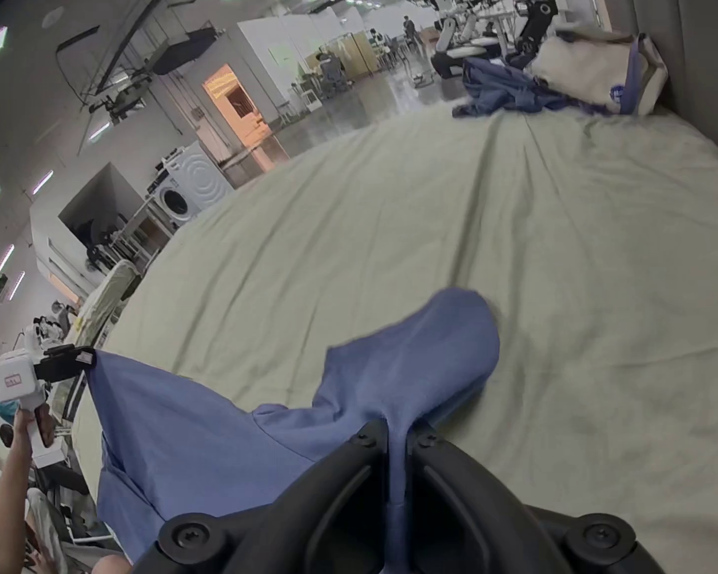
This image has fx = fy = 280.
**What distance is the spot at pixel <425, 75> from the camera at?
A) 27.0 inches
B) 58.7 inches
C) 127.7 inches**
C) 127.7 inches

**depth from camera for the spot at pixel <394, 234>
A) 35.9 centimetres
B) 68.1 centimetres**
A) 35.9 centimetres

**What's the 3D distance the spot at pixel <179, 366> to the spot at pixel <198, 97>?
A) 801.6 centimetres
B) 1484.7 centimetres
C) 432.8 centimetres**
A) 801.6 centimetres

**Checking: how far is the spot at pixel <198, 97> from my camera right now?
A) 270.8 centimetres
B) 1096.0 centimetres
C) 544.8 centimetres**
C) 544.8 centimetres

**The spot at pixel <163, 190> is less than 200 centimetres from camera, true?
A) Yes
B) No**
B) No

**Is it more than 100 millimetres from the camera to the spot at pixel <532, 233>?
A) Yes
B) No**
A) Yes

